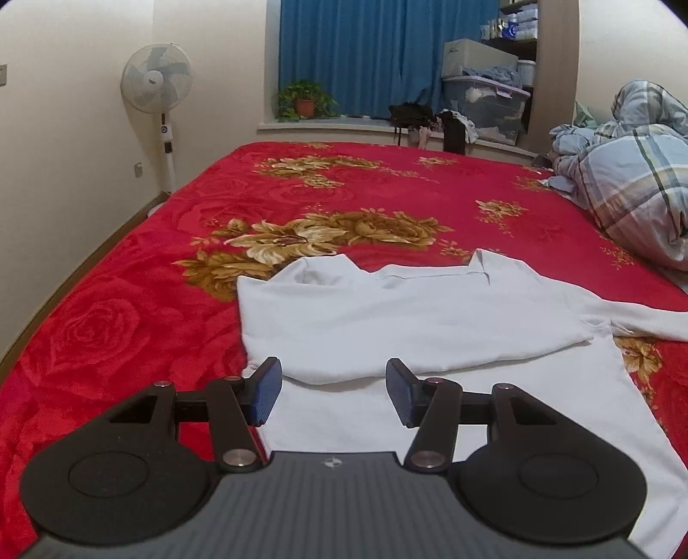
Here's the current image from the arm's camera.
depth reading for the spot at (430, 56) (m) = 2.01
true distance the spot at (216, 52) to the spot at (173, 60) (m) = 0.34
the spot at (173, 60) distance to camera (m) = 1.24
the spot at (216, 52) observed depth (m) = 1.47
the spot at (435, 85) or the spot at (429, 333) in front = spot at (429, 333)
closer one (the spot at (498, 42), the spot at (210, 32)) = spot at (210, 32)
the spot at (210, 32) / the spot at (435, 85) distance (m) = 1.77
